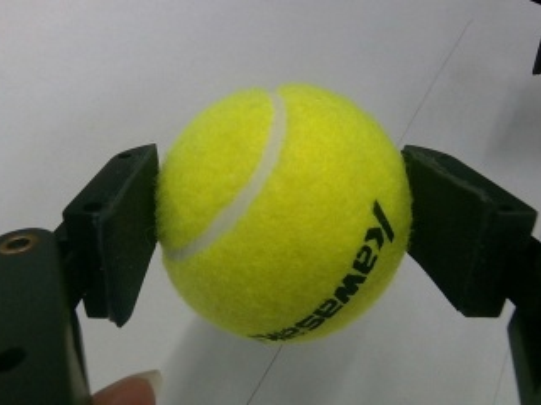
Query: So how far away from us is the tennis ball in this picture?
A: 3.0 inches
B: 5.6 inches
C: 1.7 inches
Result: A
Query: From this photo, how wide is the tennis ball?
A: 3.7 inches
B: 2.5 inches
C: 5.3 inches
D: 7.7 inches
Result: B
